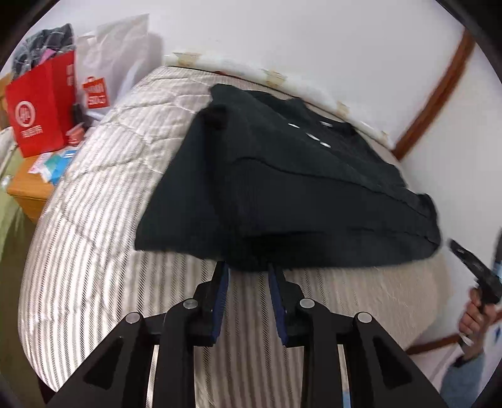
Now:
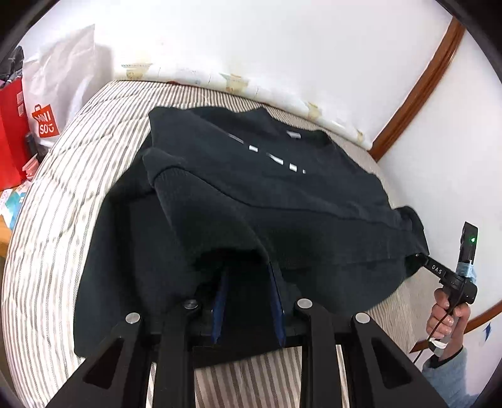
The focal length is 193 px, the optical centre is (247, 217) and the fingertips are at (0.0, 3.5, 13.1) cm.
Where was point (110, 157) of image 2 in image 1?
[176, 116]
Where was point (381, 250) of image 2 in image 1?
[402, 225]
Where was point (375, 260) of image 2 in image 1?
[396, 232]
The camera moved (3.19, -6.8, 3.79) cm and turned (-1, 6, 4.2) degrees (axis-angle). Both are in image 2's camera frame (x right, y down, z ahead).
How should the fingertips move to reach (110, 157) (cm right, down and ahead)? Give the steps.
Match in image 1: (176, 116)
Lens distortion: too large to triangulate
Depth by eye ≈ 18.7 cm
Right of the camera ≈ -17.0 cm
Down from the camera ≈ -7.5 cm
From the fingertips = (right, down, depth) - fingertips = (-17.0, -7.5, 18.7) - (0.0, 3.5, 13.1) = (-17.0, -11.0, 5.6) cm
Would closing now pinch that exact spot? no
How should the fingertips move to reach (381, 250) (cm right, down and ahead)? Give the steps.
Match in image 1: (402, 225)
Lens distortion: too large to triangulate
Depth by eye ≈ 24.1 cm
Right of the camera ≈ 20.8 cm
Down from the camera ≈ 5.2 cm
From the fingertips = (right, down, depth) - fingertips = (20.8, 5.2, 24.1) - (0.0, 3.5, 13.1) = (20.8, 1.7, 11.0) cm
Would closing now pinch that exact spot? no
